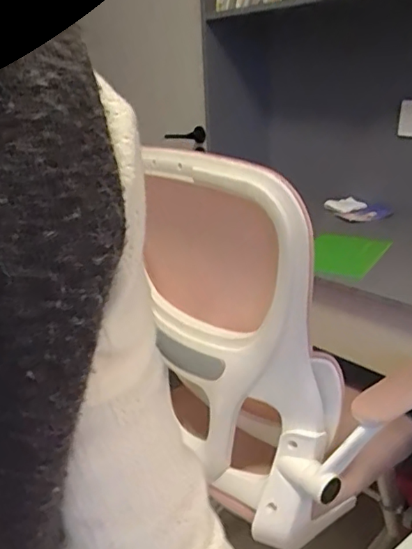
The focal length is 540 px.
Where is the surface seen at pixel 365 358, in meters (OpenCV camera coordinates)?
(0.321, 0.170, 1.083)

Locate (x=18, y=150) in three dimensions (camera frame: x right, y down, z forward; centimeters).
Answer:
(-6.4, -4.2, 18.3)

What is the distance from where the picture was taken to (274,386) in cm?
80.5

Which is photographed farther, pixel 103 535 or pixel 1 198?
pixel 103 535

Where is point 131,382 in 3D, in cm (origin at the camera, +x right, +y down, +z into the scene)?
(-3.6, 5.2, 25.3)

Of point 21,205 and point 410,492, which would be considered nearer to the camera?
point 21,205

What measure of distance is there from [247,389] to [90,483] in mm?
587

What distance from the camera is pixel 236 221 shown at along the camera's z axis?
33.33 inches

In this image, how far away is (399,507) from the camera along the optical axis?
1.157 meters

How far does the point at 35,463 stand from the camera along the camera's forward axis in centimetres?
22.1

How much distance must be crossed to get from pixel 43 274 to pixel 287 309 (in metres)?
0.557

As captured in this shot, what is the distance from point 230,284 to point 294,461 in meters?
0.301

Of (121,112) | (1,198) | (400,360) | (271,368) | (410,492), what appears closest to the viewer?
(1,198)

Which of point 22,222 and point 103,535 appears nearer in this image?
point 22,222

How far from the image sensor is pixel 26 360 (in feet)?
0.660

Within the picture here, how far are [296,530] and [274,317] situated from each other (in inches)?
14.49

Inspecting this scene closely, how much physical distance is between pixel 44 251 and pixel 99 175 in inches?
1.48

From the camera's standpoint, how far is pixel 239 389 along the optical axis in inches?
32.47

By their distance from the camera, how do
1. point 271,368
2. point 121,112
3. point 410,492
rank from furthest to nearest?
point 410,492 > point 271,368 > point 121,112

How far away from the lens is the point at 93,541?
27.1 cm

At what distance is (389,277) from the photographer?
1431 mm

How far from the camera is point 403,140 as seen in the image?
1406 mm

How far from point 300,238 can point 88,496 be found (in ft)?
1.568
